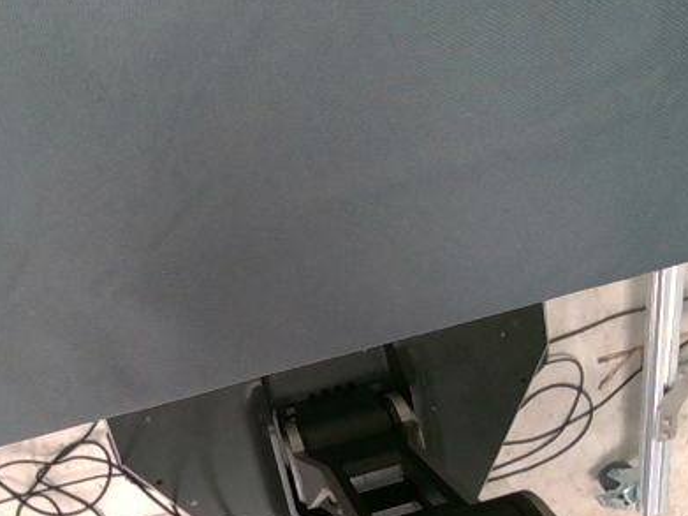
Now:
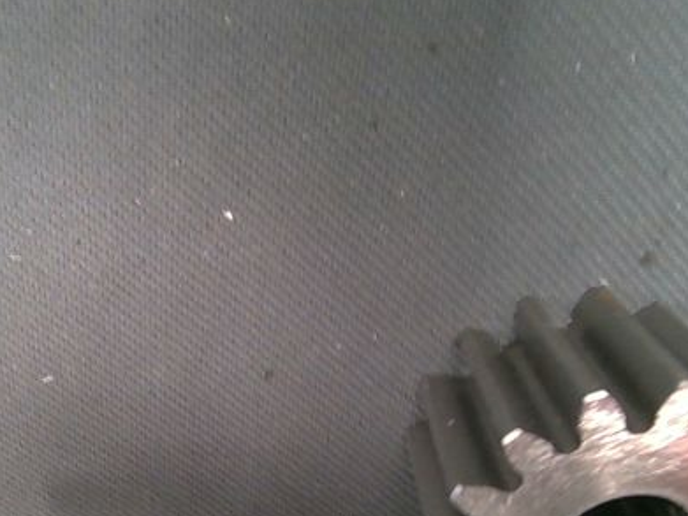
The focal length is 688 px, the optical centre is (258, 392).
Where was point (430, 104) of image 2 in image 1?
out of view
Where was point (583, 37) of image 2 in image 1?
out of view
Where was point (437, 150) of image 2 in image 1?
out of view
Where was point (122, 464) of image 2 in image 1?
out of view
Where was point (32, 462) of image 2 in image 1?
out of view
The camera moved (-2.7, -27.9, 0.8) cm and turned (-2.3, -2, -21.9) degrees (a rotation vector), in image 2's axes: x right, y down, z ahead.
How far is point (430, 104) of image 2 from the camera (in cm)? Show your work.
In image 1: out of view, so can't triangulate
Depth by eye ≈ 7.6 cm
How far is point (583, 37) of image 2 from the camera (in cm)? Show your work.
In image 1: out of view, so can't triangulate
Depth by eye ≈ 7.2 cm
